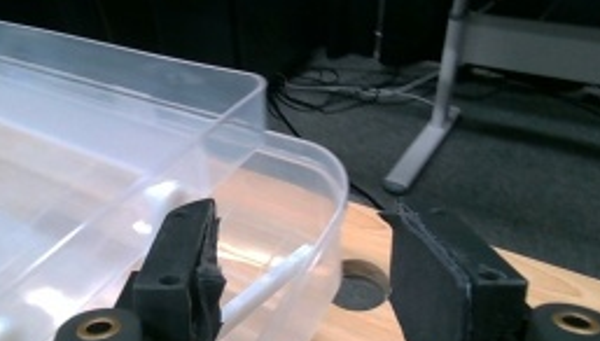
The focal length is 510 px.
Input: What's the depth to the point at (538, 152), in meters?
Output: The point at (538, 152) sits about 1.631 m away.
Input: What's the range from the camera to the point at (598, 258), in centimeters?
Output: Around 127.4 cm.
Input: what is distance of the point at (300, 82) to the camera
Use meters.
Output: 2.047 m or so.
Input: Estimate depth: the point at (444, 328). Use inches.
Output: Depth: 3.1 in.
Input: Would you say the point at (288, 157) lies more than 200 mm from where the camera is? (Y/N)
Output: Y
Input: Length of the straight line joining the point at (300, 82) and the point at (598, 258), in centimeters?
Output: 120.2 cm or so.
